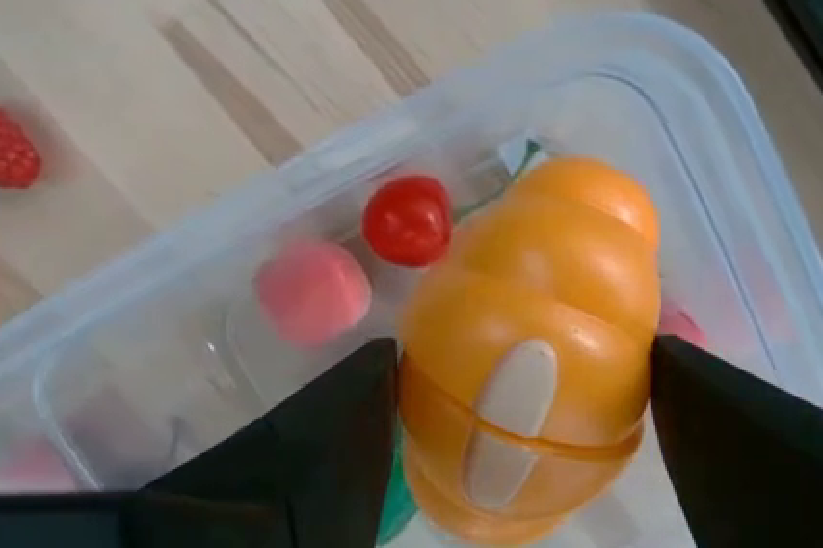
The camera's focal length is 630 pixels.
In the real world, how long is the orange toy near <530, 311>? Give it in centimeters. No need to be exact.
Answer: Approximately 6cm.
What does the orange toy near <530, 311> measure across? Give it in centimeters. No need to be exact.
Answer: Approximately 4cm.
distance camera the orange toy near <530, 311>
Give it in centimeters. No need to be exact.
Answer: Approximately 9cm.
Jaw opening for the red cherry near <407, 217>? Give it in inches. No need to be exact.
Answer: Approximately 1in.
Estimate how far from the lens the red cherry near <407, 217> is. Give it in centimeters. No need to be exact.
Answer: Approximately 17cm.
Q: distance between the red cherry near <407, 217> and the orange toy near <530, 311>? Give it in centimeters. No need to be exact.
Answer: Approximately 9cm.
